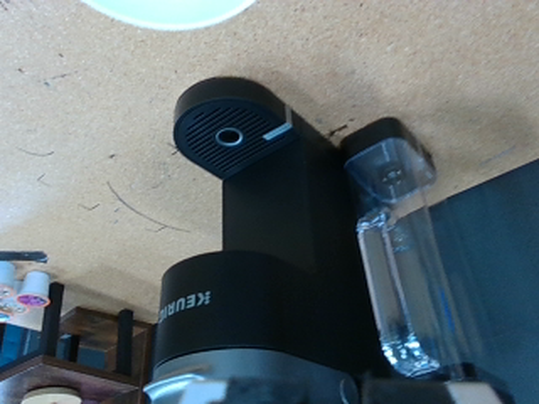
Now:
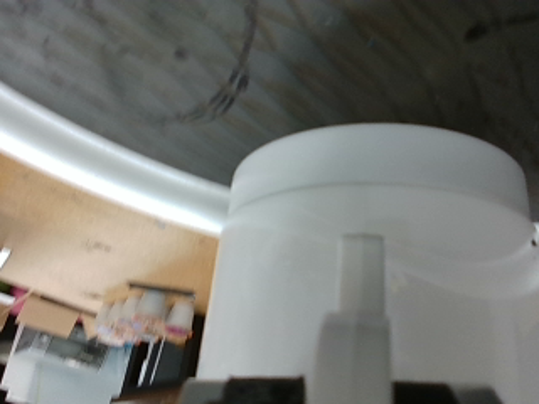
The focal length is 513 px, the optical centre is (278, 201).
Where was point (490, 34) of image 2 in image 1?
out of view
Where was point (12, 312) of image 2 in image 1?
out of view
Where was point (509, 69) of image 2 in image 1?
out of view
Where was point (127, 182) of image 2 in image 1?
out of view
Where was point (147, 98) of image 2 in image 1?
out of view
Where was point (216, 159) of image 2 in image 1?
out of view
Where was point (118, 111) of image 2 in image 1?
out of view
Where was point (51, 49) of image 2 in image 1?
out of view
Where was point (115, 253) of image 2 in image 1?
out of view
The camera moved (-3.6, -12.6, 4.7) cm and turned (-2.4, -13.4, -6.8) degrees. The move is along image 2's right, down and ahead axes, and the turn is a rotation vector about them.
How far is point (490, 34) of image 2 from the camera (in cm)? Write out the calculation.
Same point in image 1: out of view, so can't triangulate
Depth by eye ≈ 10.6 cm
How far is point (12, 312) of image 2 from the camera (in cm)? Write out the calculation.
Same point in image 1: out of view, so can't triangulate
Depth by eye ≈ 261.0 cm
